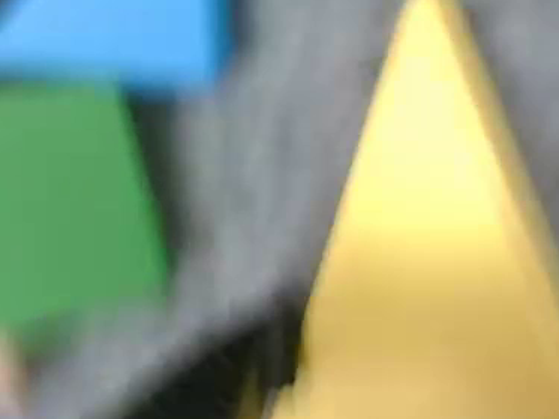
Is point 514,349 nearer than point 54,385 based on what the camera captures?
Yes

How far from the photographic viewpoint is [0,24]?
3.61 inches

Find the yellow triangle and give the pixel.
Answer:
[433,274]

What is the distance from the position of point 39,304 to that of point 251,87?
0.046 metres

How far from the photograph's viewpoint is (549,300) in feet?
0.339

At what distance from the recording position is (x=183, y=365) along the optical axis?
0.347 ft

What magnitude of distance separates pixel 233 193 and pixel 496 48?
45 mm

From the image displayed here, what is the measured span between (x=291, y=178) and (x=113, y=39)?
0.107ft

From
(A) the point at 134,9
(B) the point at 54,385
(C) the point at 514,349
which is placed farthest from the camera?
(B) the point at 54,385

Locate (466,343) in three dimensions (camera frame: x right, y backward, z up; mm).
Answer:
(30, -109, -22)

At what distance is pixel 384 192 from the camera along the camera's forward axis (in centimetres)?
9.9

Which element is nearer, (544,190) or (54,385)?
(544,190)

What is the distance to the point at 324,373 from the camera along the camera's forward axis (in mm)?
116

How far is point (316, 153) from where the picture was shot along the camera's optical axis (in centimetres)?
10.2

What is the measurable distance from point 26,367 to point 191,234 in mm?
44

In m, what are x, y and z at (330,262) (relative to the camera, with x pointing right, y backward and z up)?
(0.008, -0.107, -0.008)

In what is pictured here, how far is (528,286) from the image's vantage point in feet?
0.338

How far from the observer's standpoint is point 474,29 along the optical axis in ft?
0.296
